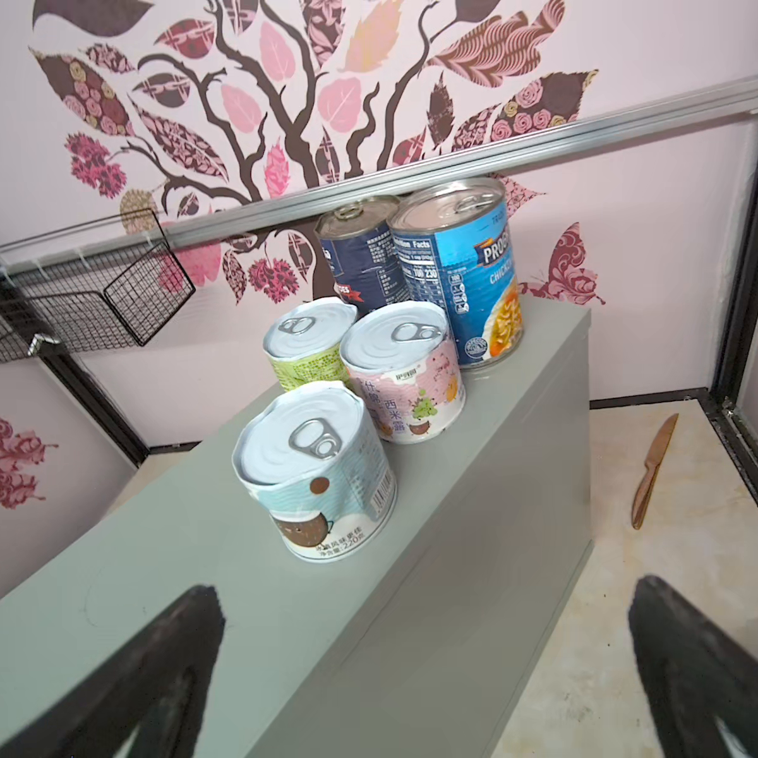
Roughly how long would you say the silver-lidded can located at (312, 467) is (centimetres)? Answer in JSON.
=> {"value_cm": 9.5}
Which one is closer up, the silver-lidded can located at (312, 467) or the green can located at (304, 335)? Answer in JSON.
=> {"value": "silver-lidded can"}
